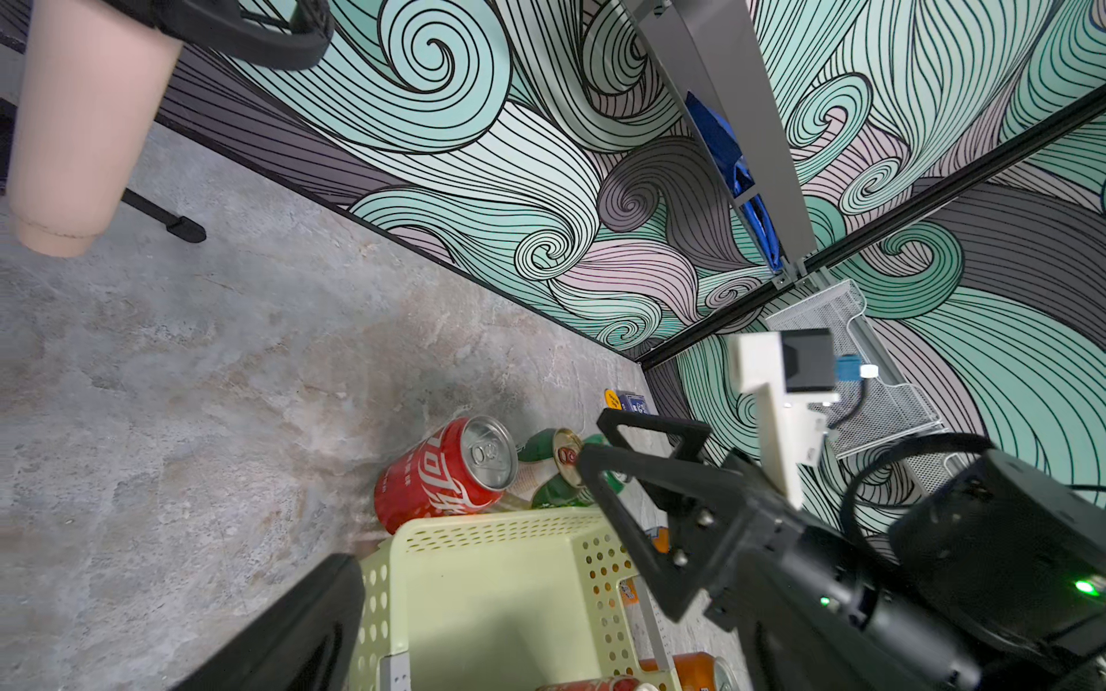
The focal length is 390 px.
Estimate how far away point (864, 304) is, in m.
0.680
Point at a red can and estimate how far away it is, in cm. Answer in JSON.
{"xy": [455, 473], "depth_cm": 26.6}
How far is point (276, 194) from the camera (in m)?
0.387
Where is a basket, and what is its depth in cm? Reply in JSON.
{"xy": [493, 603], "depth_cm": 35.6}
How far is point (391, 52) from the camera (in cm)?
36.9
